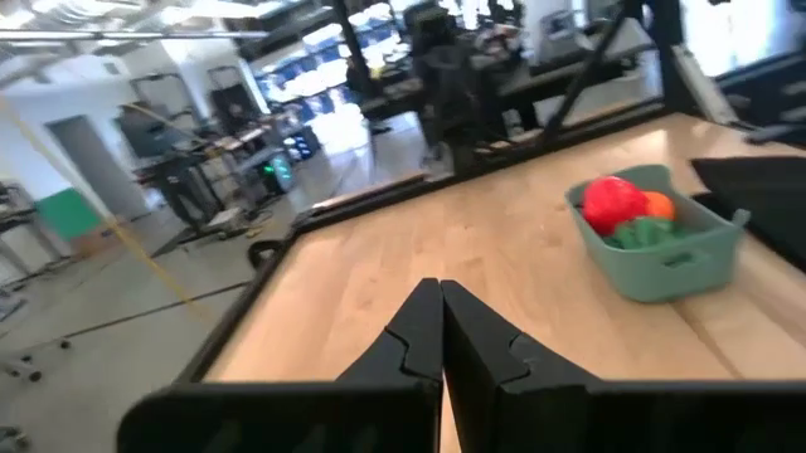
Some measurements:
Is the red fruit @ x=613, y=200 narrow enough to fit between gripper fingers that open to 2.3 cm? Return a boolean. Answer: False
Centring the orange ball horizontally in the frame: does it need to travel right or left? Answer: left
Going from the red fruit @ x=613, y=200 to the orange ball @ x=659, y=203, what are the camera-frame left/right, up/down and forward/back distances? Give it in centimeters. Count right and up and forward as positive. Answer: 5.0, -0.1, 1.3
